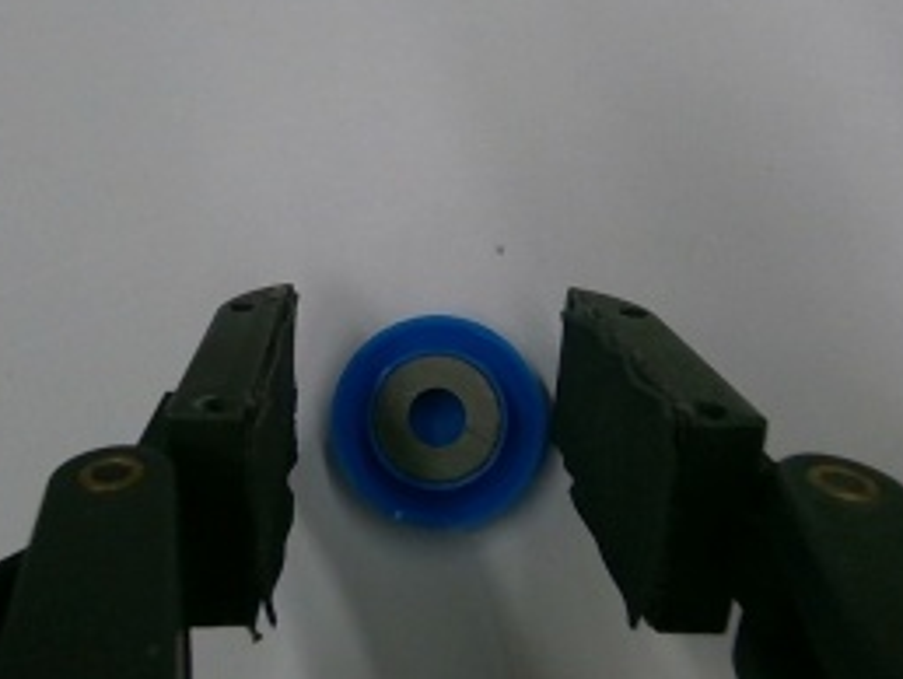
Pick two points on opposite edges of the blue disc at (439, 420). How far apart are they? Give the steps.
Physical size ≈ 2.9 cm
Opposite edges: (429, 526), (449, 317)
Size in pixels = √((449 − 429)² + (526 − 317)²) = 210 px
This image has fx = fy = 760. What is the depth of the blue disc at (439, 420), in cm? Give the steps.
Distance = focal length × physical size ÷ size in pixels = 760 × 2.9 ÷ 210 = 10.5 cm
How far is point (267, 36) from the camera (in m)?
0.14
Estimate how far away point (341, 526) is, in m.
0.11
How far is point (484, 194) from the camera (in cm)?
12.5
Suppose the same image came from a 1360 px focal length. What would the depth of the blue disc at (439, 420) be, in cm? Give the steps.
Distance = focal length × physical size ÷ size in pixels = 1360 × 2.9 ÷ 210 = 18.8 cm
